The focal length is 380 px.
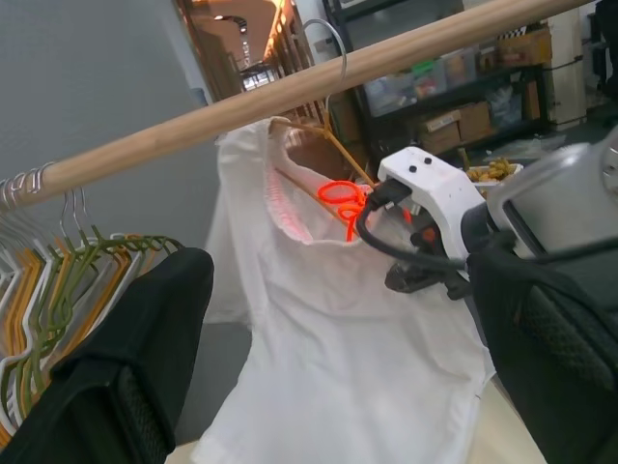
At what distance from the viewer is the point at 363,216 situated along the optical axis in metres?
0.28

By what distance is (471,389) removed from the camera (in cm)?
34.0

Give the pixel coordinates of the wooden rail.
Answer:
(193, 120)

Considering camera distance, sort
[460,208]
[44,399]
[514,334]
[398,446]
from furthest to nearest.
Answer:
[398,446] → [460,208] → [514,334] → [44,399]

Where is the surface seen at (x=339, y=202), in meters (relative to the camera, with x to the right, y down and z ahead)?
(0.032, -0.032, 0.401)

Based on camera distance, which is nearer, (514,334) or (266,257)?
(514,334)

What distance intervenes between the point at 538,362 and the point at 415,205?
200mm

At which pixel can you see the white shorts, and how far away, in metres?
(328, 319), 0.413 metres

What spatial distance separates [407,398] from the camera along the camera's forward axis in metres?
0.36

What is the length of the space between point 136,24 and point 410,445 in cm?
95.8

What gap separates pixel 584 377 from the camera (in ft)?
0.20

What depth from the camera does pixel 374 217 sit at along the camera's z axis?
1.001 ft

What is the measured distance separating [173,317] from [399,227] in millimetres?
234

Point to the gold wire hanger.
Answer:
(342, 159)

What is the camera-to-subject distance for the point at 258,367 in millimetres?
427

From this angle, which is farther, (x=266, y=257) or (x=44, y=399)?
(x=266, y=257)

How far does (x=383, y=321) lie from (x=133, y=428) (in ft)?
1.14

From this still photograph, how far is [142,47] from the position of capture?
2.783 feet

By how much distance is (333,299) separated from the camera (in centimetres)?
41.0

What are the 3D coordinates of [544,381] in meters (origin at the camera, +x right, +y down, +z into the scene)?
(0.044, 0.028, 0.071)
